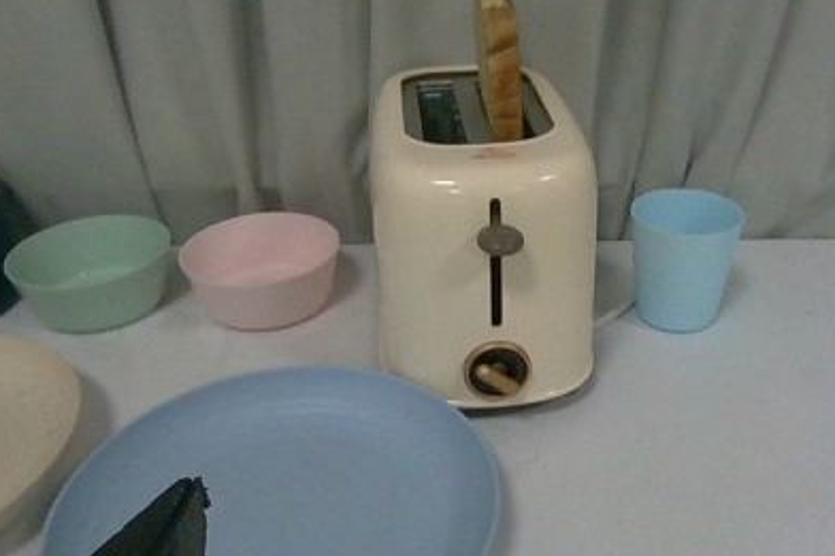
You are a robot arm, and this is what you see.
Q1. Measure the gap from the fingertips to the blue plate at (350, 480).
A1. 390 millimeters

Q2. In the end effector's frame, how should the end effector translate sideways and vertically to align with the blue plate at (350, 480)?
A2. left by 64 millimeters; down by 259 millimeters

